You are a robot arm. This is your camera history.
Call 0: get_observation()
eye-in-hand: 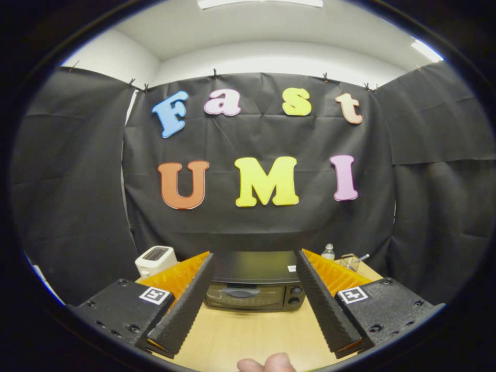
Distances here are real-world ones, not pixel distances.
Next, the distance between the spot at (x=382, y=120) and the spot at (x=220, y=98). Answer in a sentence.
The direct distance between the spot at (x=382, y=120) and the spot at (x=220, y=98) works out to 45 inches.
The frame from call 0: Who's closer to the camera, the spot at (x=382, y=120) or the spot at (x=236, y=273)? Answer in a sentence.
Out of the spot at (x=382, y=120) and the spot at (x=236, y=273), closest to the camera is the spot at (x=236, y=273).
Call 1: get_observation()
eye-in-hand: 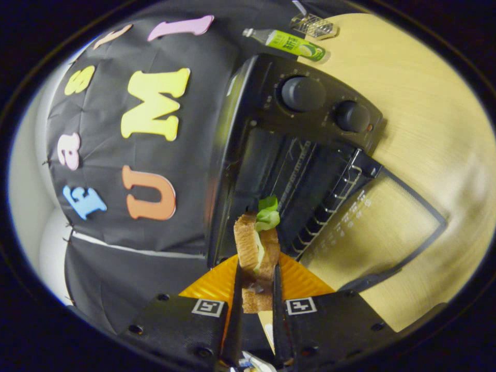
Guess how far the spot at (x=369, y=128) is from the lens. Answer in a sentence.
The distance between the lens and the spot at (x=369, y=128) is 6 inches.
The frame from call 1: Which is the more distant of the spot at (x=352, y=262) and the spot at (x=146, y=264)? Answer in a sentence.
Of the two, the spot at (x=352, y=262) and the spot at (x=146, y=264), the farther is the spot at (x=146, y=264).
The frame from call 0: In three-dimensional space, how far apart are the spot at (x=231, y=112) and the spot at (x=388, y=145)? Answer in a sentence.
The spot at (x=231, y=112) and the spot at (x=388, y=145) are 43 inches apart.
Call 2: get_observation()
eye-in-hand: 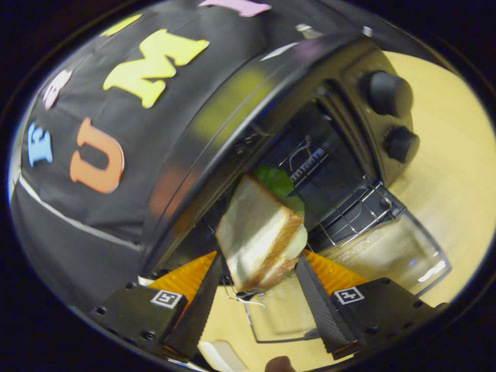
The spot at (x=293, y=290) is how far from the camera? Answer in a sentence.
The spot at (x=293, y=290) appears at a camera distance of 7 inches.
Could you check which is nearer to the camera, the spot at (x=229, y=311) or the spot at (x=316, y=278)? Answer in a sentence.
Out of the spot at (x=229, y=311) and the spot at (x=316, y=278), closest to the camera is the spot at (x=316, y=278).
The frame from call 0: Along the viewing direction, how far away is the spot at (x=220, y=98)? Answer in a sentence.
The distance from the camera to the spot at (x=220, y=98) is 35 inches.
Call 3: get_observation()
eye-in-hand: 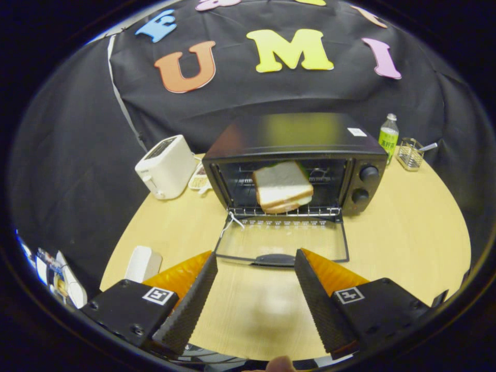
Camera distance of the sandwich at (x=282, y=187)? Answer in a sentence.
Looking through the camera, the sandwich at (x=282, y=187) is about 13 inches away.
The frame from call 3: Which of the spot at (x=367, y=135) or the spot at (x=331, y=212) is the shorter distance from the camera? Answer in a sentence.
The spot at (x=367, y=135) and the spot at (x=331, y=212) differ in depth, and the closer of them is the spot at (x=367, y=135).
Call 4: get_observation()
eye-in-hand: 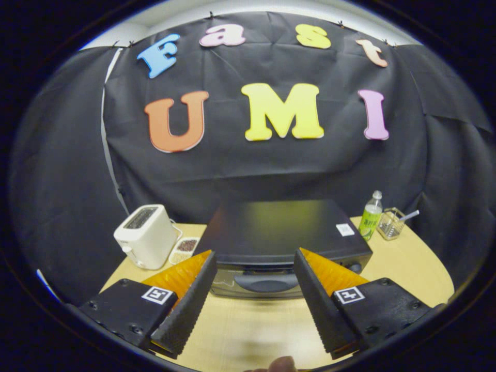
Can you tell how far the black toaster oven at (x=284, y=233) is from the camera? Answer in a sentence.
As far as I can tell, the black toaster oven at (x=284, y=233) is 12 inches from the camera.
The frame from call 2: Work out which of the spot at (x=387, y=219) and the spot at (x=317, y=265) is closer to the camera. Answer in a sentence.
Of the spot at (x=387, y=219) and the spot at (x=317, y=265), the one in front from the camera's view is the spot at (x=317, y=265).
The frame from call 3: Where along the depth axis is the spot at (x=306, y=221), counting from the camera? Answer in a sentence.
Looking through the camera, the spot at (x=306, y=221) is about 14 inches away.
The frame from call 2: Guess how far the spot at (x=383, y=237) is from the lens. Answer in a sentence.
The spot at (x=383, y=237) has a depth from the camera of 5 inches.
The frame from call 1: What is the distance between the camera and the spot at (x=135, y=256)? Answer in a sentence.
The estimated depth of the spot at (x=135, y=256) from the camera is 30 inches.
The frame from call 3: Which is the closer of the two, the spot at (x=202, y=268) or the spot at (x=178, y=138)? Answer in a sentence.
Of the two, the spot at (x=202, y=268) and the spot at (x=178, y=138), the one nearest the camera is the spot at (x=202, y=268).
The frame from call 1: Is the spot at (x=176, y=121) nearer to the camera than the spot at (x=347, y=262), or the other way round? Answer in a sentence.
Of the spot at (x=347, y=262) and the spot at (x=176, y=121), the shallower in depth is the spot at (x=347, y=262).
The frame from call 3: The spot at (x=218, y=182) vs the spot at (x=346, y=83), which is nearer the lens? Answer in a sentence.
Looking at the spot at (x=218, y=182) and the spot at (x=346, y=83), the camera sits closer to the spot at (x=218, y=182).
